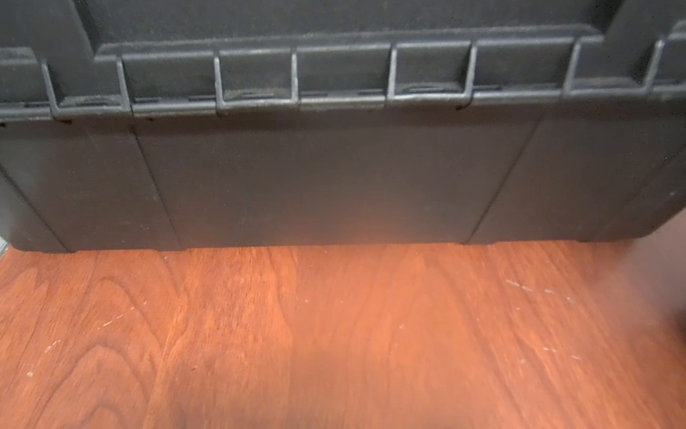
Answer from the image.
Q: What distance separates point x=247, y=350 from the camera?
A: It's about 159 millimetres away.
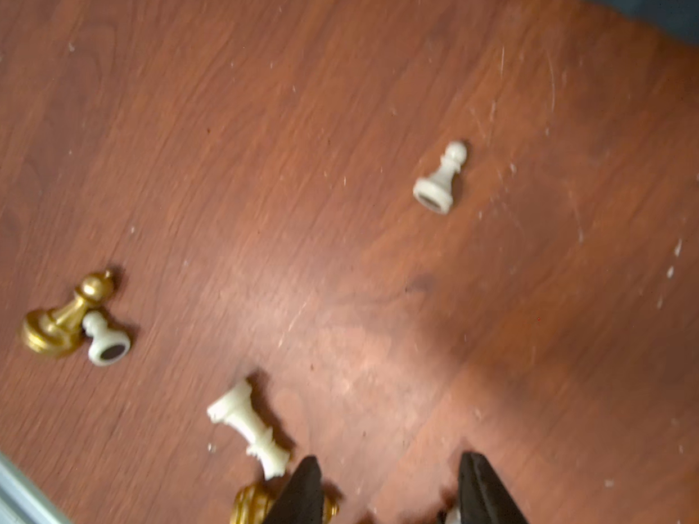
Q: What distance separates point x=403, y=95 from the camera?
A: It's about 152 millimetres away.
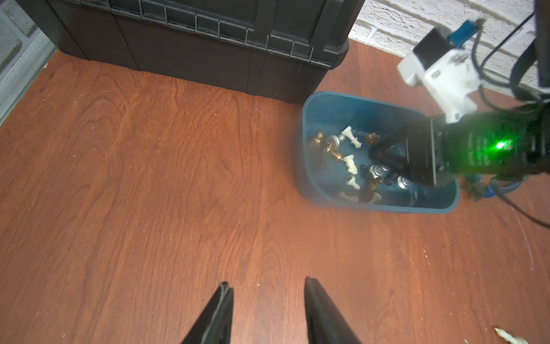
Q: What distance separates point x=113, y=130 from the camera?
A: It's about 269 millimetres away.
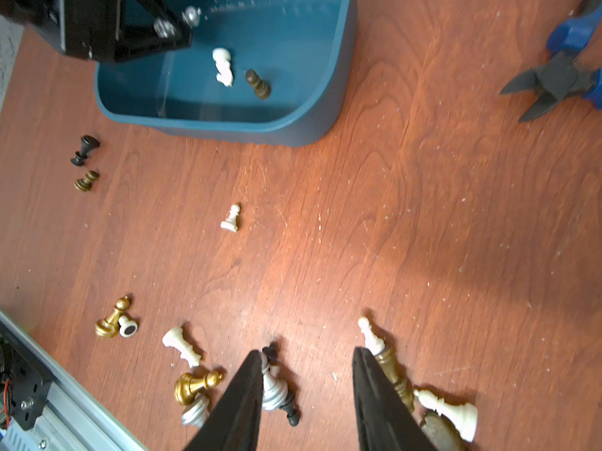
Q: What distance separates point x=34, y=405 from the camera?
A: It's about 335 millimetres away.
